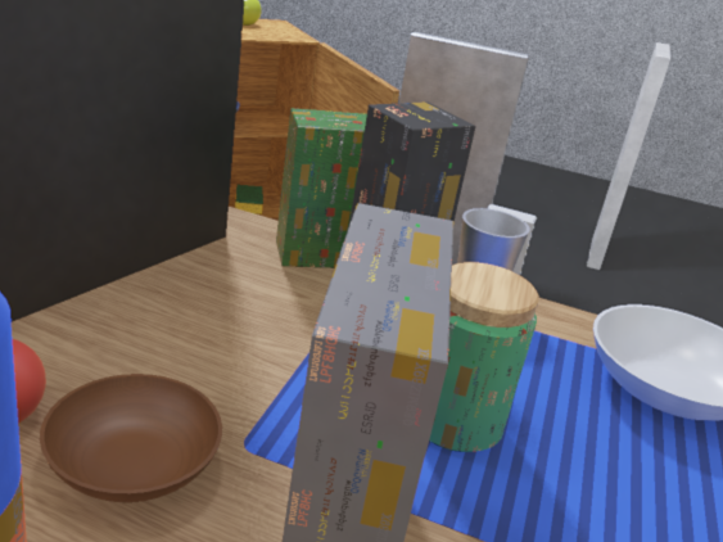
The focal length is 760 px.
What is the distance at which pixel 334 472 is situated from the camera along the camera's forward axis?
38.0cm

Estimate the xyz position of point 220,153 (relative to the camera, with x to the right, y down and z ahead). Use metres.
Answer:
(-0.154, -0.128, 0.815)

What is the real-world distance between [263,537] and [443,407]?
0.558 feet

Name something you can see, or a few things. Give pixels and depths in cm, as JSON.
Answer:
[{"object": "bowl", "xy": [131, 437], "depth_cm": 56.1}, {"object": "jar", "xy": [483, 355], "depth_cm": 56.2}, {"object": "box", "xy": [370, 397], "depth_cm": 35.6}]

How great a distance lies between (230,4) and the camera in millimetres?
742

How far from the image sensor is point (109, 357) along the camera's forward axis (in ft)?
2.12

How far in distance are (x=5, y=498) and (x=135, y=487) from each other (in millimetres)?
229

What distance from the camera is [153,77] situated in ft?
2.28

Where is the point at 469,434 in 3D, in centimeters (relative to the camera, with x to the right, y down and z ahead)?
(8.3, 12.7, 59.7)

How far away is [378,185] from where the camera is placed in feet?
2.36

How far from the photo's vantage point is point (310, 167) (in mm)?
788

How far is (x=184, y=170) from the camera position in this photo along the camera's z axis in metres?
0.78

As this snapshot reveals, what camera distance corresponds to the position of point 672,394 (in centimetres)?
65.4
